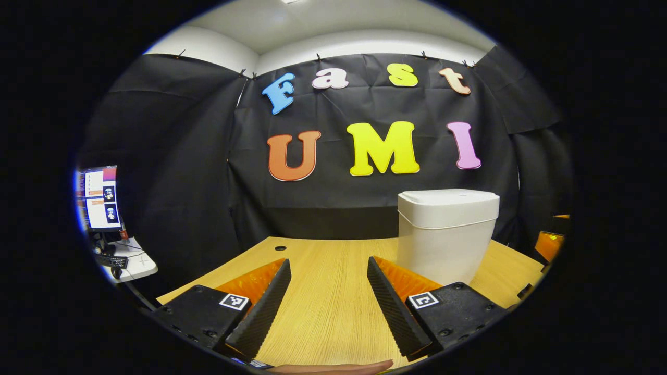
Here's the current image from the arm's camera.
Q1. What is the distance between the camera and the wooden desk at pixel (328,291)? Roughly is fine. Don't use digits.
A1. Thirty-four centimetres.

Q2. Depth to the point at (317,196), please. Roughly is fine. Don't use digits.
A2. Seventy-three centimetres.

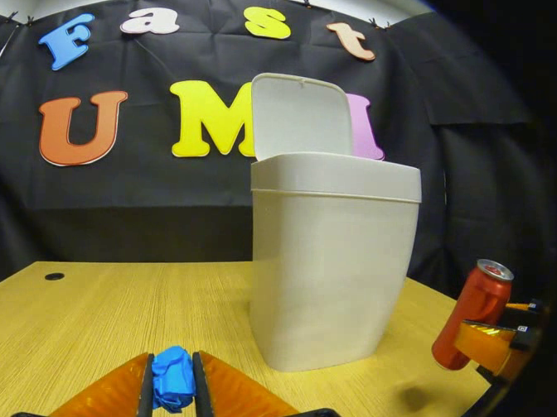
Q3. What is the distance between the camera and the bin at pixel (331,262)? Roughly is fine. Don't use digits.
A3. Twenty-five centimetres.

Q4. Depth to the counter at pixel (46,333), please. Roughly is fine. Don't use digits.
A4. Twenty-two centimetres.

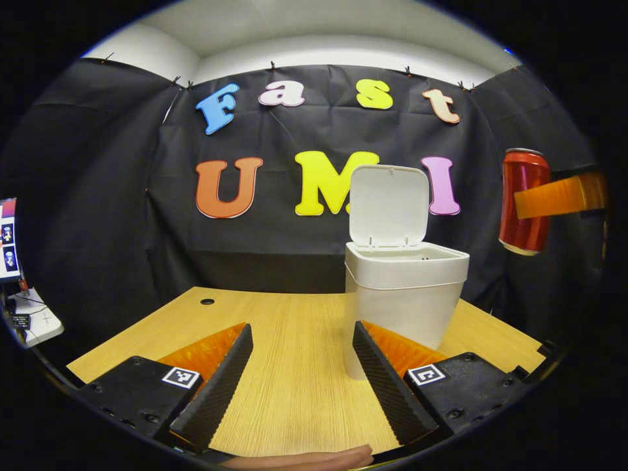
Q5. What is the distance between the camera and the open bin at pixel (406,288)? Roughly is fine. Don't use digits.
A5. Twenty-four centimetres.

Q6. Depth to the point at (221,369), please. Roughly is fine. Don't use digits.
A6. Eight centimetres.

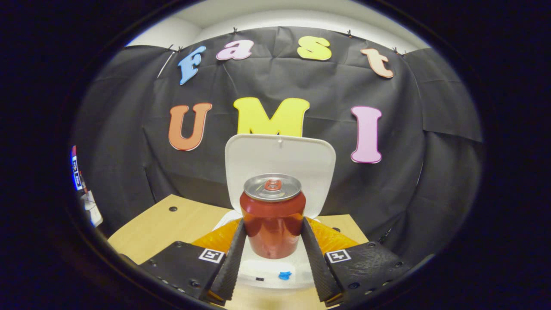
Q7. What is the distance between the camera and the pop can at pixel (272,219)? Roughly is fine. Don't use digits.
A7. Ten centimetres.

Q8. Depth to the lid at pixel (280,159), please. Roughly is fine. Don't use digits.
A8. Twenty-three centimetres.

